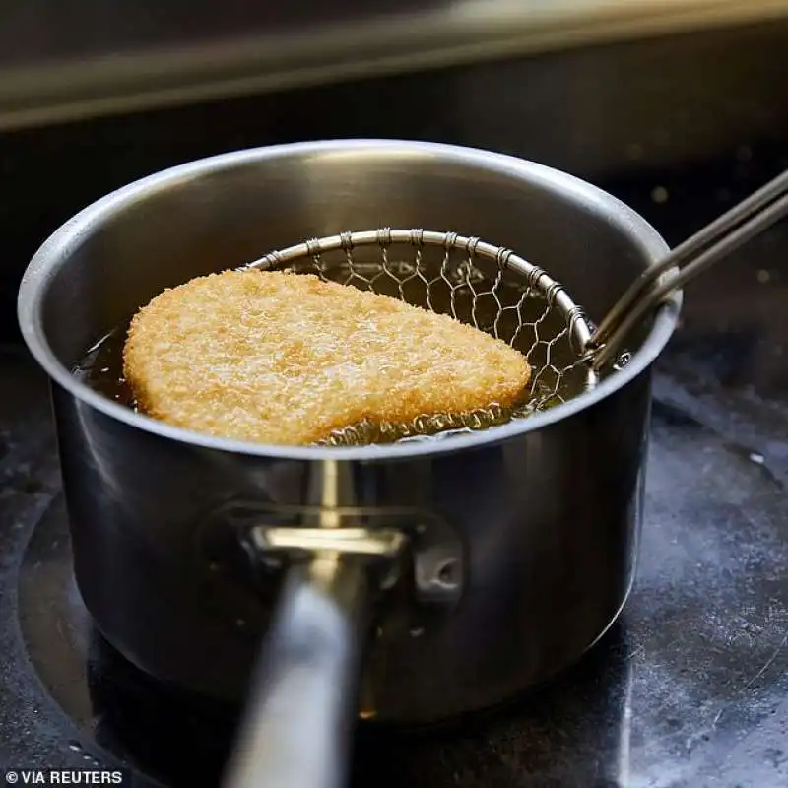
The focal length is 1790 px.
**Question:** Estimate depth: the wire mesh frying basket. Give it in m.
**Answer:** 0.526 m.

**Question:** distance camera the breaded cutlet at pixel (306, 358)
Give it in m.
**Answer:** Around 0.475 m.

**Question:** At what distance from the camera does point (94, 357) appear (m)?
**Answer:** Looks like 0.498 m.

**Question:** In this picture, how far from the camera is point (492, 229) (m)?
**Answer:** Around 0.522 m.

